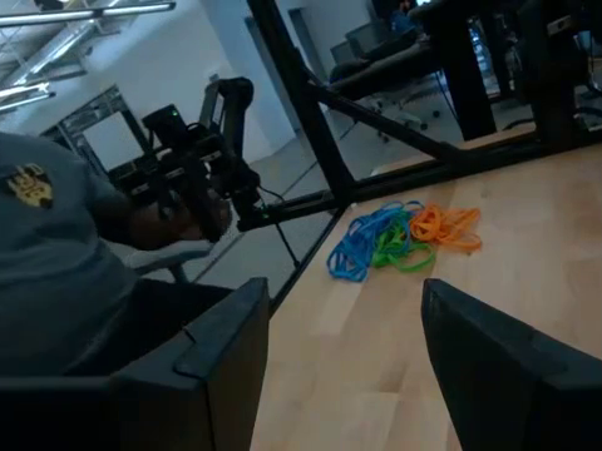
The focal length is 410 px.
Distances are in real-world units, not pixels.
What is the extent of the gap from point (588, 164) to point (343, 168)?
1.252 feet

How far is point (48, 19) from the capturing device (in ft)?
13.77

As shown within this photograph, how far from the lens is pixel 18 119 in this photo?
4.99m

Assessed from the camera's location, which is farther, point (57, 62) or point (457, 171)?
point (57, 62)

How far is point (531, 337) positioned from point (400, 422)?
272mm

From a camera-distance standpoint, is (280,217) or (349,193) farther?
(280,217)

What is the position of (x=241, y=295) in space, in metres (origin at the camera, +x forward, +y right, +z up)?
(0.094, -0.014, -0.016)

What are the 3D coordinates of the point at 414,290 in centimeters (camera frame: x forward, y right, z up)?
(44.8, 12.5, -7.1)

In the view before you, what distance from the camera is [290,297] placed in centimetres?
55.8

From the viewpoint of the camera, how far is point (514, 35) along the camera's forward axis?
1.853 feet

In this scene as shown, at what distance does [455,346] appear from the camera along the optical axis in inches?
3.26

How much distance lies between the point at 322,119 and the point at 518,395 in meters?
0.70

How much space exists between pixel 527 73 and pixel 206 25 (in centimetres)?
482.1

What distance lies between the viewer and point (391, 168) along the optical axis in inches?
32.46

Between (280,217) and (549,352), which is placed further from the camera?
(280,217)

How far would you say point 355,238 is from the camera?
0.56 metres

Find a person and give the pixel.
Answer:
(0, 238)

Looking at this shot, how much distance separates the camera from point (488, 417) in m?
0.07
